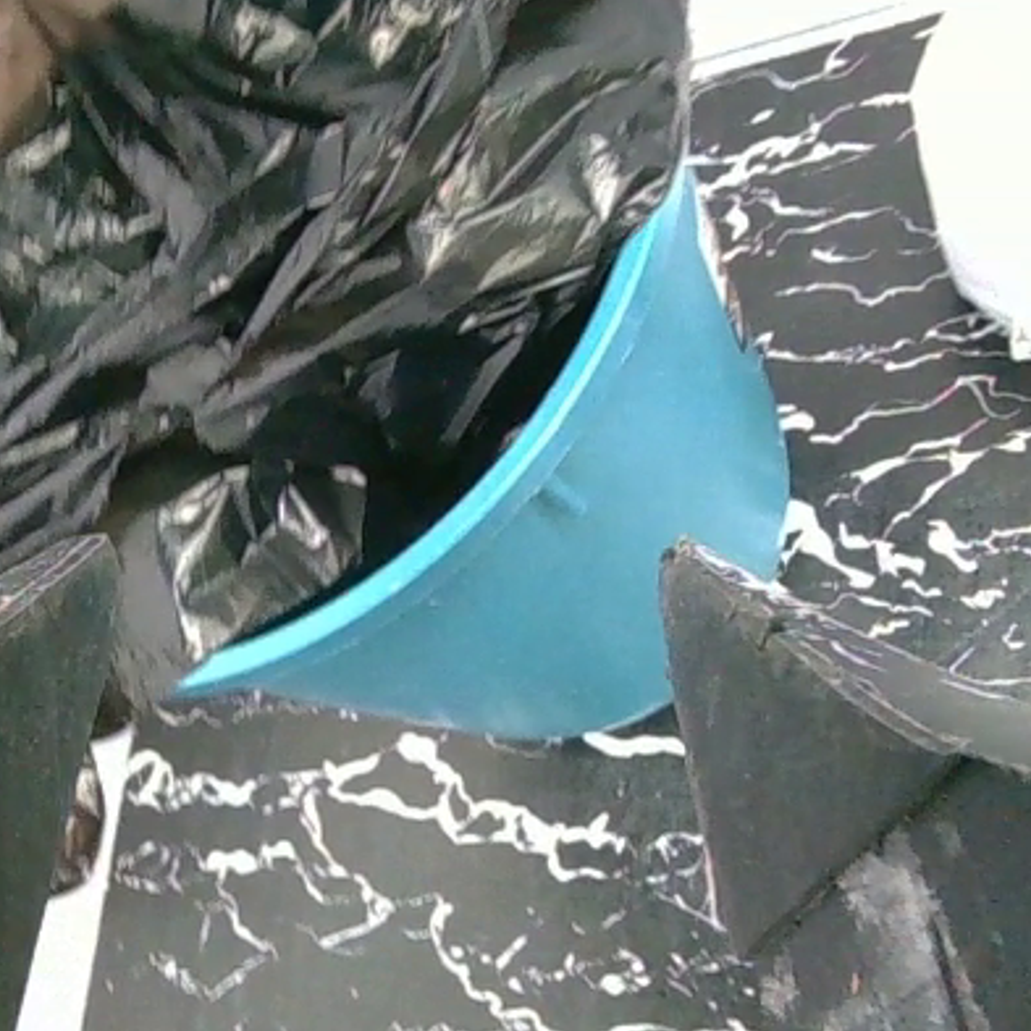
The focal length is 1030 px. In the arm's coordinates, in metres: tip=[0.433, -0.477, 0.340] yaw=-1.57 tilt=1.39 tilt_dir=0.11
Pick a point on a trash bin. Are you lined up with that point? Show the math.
Trash bin: at (510, 625)
Spot straight below the gripper: (809, 831)
Gap right in the image ≈ -0.025 m
Gap up in the image ≈ 0.024 m
Image right, in the arm's axes = (cos(yaw), sin(yaw)) = (cos(-1.57), sin(-1.57)) = (0.001, -1.000)
Image up, in the arm's axes = (-sin(yaw), cos(yaw)) = (1.000, 0.001)
Move = gap right × image right + gap up × image up = -0.025 × (0.001, -1.000) + 0.024 × (1.000, 0.001) = (0.024, 0.025) m
Goal = tip + move = (0.433, -0.477) + (0.024, 0.025) = (0.457, -0.452) m
Distance to move = √(0.024² + 0.025²) = 0.035 m
Lined up (within 0.02 m)? 0.035 ≥ 0.02, so no
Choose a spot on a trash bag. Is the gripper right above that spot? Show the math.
Trash bag: at (376, 1)
Spot straight below the gripper: (809, 831)
Gap right in the image ≈ -0.019 m
Gap up in the image ≈ 0.161 m
Image right, in the arm's axes = (cos(yaw), sin(yaw)) = (cos(-1.57), sin(-1.57)) = (0.001, -1.000)
Image up, in the arm's axes = (-sin(yaw), cos(yaw)) = (1.000, 0.001)
Move = gap right × image right + gap up × image up = -0.019 × (0.001, -1.000) + 0.161 × (1.000, 0.001) = (0.161, 0.019) m
Goal = tip + move = (0.433, -0.477) + (0.161, 0.019) = (0.594, -0.458) m
Distance to move = √(0.161² + 0.019²) = 0.162 m
Lined up (within 0.02 m)? 0.162 ≥ 0.02, so no
